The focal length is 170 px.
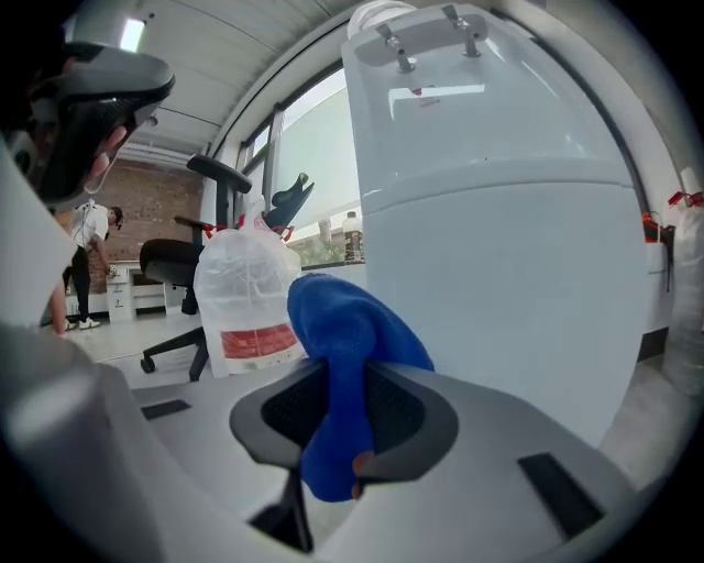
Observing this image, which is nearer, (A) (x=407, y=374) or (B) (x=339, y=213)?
(A) (x=407, y=374)

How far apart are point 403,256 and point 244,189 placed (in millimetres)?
658

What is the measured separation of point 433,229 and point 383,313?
0.271ft

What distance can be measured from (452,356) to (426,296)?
0.197 ft

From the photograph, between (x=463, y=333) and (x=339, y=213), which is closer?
(x=463, y=333)

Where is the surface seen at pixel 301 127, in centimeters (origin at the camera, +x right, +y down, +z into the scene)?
(-48.3, -149.6, 126.4)

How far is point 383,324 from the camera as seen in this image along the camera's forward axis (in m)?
0.104

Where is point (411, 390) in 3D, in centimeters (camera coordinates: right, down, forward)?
(2.7, 5.0, 6.3)

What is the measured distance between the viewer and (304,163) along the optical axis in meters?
1.247

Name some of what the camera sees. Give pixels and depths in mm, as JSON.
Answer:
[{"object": "cloth", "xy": [347, 331], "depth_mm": 98}]

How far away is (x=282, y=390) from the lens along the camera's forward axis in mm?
61

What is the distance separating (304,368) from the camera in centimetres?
8.4

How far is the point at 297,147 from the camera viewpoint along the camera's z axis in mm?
1291

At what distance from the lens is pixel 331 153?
42.71 inches

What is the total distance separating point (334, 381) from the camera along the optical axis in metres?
0.093

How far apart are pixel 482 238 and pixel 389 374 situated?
4.65 inches

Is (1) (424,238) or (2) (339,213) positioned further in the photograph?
(2) (339,213)

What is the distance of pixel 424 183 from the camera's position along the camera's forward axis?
0.418 feet
